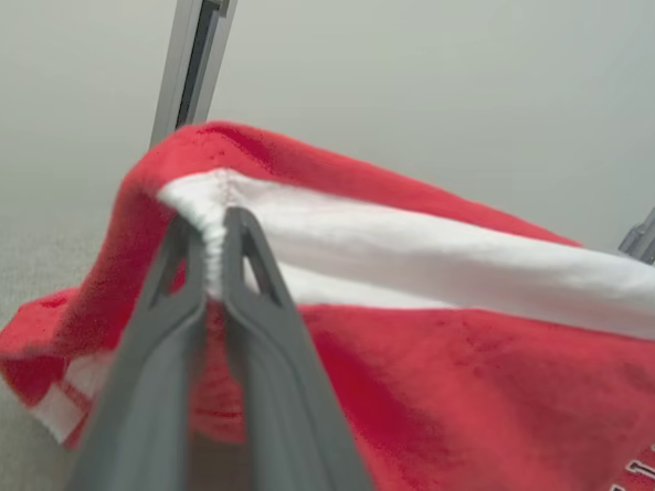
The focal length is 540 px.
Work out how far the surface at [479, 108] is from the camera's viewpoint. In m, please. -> Around 0.885 meters.
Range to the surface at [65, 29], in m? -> That's 0.541 meters.
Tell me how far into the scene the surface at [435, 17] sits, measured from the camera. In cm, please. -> 75.2 centimeters.
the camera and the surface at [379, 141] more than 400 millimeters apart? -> Yep.
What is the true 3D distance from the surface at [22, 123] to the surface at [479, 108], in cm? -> That's roughly 67.3 centimeters.
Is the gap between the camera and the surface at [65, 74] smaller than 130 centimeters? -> Yep.
